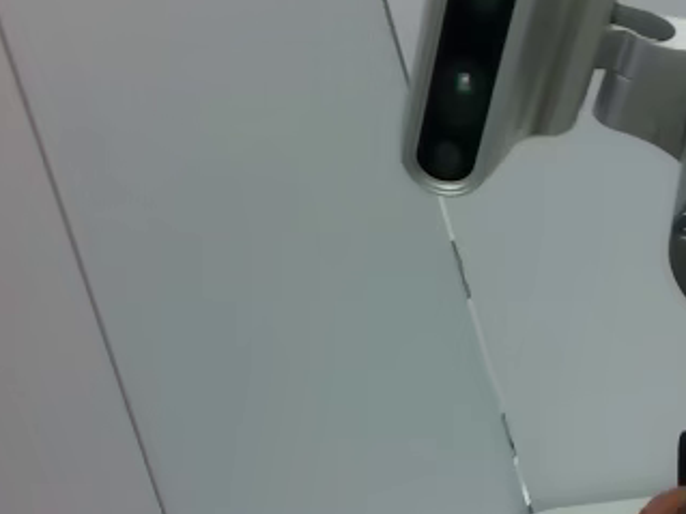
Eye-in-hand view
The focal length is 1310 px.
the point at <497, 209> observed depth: 0.927 meters.
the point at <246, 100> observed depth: 0.744 meters.
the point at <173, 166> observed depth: 0.669 meters.
